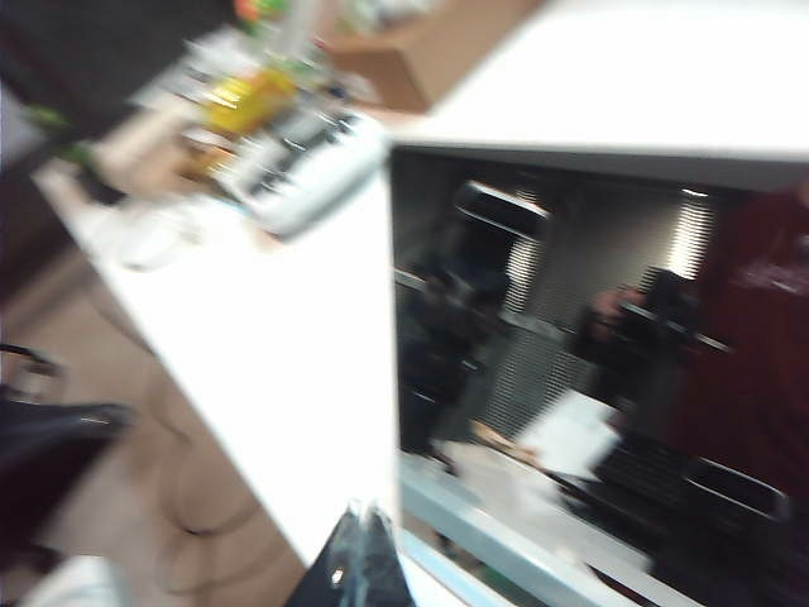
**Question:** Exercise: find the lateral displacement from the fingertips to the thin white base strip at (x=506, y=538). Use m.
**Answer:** Best guess: 0.056 metres right.

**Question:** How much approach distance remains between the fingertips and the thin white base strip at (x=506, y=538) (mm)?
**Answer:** 133 millimetres forward.

